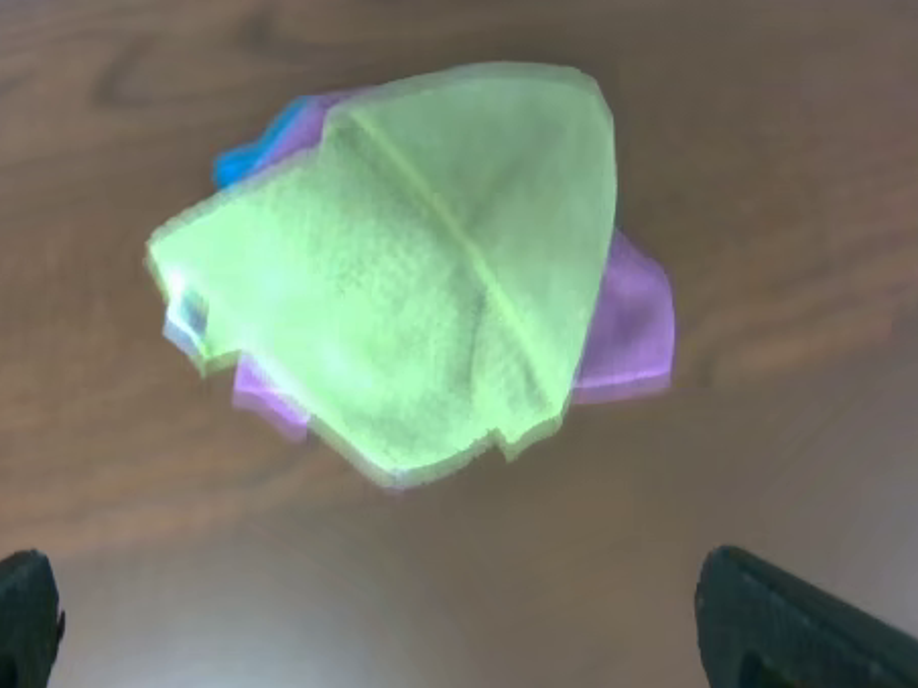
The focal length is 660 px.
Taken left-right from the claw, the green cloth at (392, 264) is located 0.4 inches right.
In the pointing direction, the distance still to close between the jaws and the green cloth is 8.0 inches.
